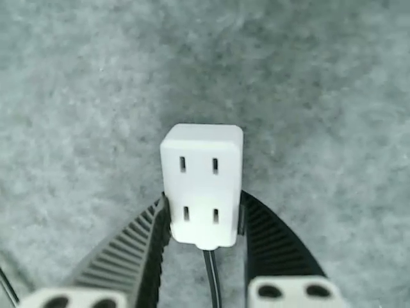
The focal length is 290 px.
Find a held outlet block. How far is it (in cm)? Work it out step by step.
Location: (202, 154)
Opposite edges: (164, 186), (241, 188)
Apparent size = √((241 − 164)² + (188 − 186)²) = 77 px
Real size ≈ 3.0 cm
Depth = focal length × real size ÷ apparent size = 290 × 3.0 ÷ 77 = 11.3 cm
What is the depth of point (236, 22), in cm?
10.4
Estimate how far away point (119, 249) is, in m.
0.090
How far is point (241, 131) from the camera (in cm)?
11.3
